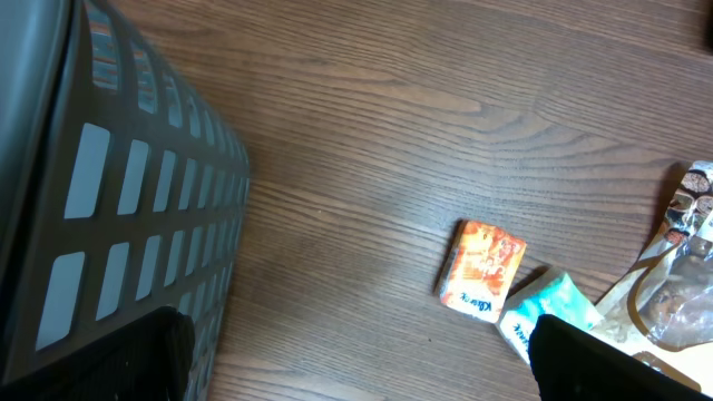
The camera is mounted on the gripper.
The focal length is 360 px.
Imagine someone sliding the black slotted basket at [125, 198] over to the orange pack at [486, 251]. Right or left, in the image?
Right.
Is the width of the orange pack at [486, 251] too great for fingers that open to 10 centimetres? True or false?
False.
depth check: moving the black slotted basket at [125, 198] to the orange pack at [486, 251], does it go closer to the camera or farther from it?
Farther.
